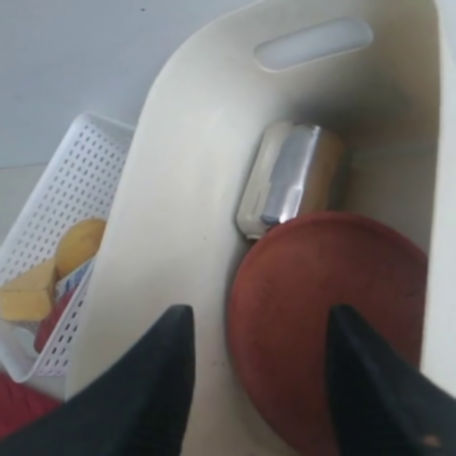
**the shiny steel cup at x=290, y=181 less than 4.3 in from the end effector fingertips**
nope

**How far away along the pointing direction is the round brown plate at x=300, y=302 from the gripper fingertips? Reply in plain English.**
About 5.9 in along the axis.

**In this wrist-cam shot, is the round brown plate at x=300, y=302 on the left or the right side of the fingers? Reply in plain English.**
The answer is right.

